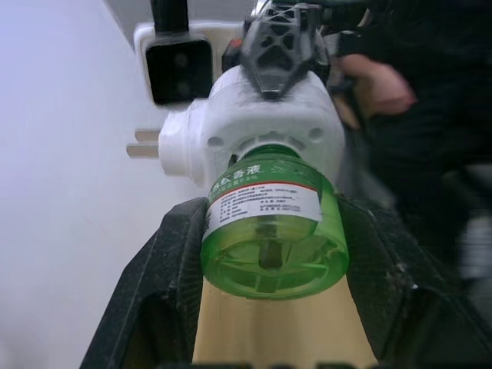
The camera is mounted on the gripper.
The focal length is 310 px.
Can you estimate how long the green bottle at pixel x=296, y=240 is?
4.9 centimetres
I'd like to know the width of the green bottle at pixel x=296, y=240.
3.5 centimetres
